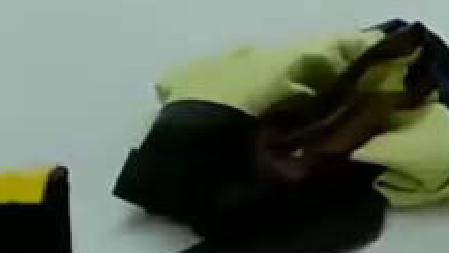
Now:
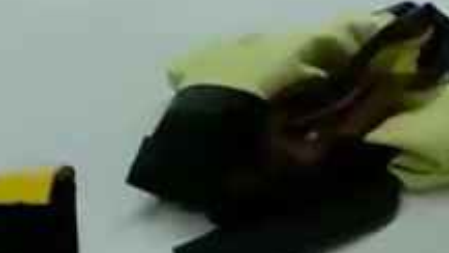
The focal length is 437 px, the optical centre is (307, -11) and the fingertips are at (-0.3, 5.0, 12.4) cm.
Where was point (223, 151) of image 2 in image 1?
[211, 165]
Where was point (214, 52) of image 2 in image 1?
[205, 65]
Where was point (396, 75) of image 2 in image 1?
[383, 94]
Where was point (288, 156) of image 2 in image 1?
[275, 172]
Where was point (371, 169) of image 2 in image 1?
[358, 185]
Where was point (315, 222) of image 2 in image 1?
[301, 238]
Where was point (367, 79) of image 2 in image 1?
[353, 98]
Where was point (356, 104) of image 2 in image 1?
[343, 122]
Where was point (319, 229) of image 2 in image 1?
[308, 244]
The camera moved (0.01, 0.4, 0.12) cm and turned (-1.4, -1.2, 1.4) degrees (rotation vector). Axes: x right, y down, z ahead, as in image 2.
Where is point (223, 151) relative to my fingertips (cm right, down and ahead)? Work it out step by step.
In image 1: (211, 165)
Lens distortion: too large to triangulate
Depth by eye: about 21.9 cm
Right of the camera: about -4.5 cm
Down from the camera: about 8.6 cm
Offset = (right, down, depth) - fingertips = (-4.5, 8.6, 21.9) - (-0.3, 5.0, 12.4) = (-4.2, 3.6, 9.5) cm
Would closing now pinch that exact spot? no
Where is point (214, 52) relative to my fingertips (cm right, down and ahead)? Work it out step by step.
In image 1: (205, 65)
Lens distortion: small
Without the rotation = (205, 65) rotated by (1.4, 1.2, -1.4) degrees = (217, 56)
Parallax in y = 56 - 52 = 4 px, too small to triangulate
Depth by eye: about 28.6 cm
Right of the camera: about -6.3 cm
Down from the camera: about 4.3 cm
Offset = (right, down, depth) - fingertips = (-6.3, 4.3, 28.6) - (-0.3, 5.0, 12.4) = (-6.0, -0.7, 16.2) cm
Would closing now pinch that exact spot? no
